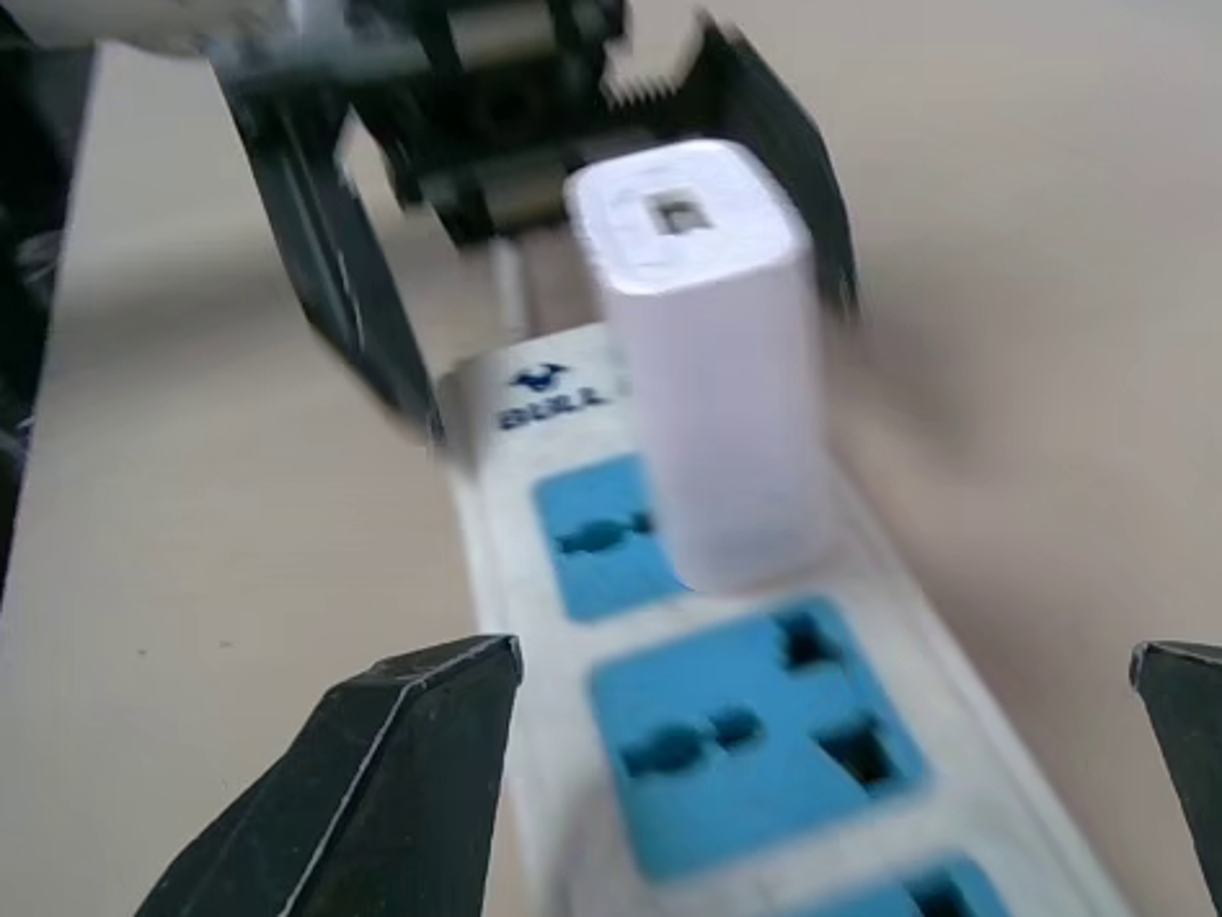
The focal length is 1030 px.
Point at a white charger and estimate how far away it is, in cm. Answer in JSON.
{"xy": [696, 246], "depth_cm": 11.5}
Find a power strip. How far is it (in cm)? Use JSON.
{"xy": [719, 804], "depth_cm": 12.2}
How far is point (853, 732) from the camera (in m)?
0.132
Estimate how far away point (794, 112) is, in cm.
19.5
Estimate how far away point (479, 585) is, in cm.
15.3
